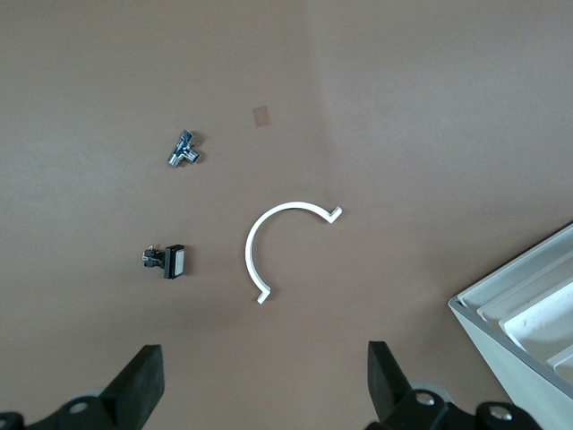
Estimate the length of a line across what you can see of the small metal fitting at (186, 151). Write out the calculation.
Physical size ≈ 3.7 cm
Edges: (176, 146), (197, 157)
Size in the image = sqrt((197 - 176)^2 + (157 - 146)^2) = 24 px
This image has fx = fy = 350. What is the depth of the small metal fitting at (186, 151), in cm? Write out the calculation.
Depth = focal length * physical size / size in the image = 350 * 3.7 / 24 = 54.0 cm
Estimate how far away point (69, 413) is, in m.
0.100
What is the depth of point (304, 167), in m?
0.552
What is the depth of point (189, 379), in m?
0.588
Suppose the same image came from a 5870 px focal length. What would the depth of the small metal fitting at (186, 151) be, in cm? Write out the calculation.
Depth = focal length * physical size / size in the image = 5870 * 3.7 / 24 = 905.0 cm
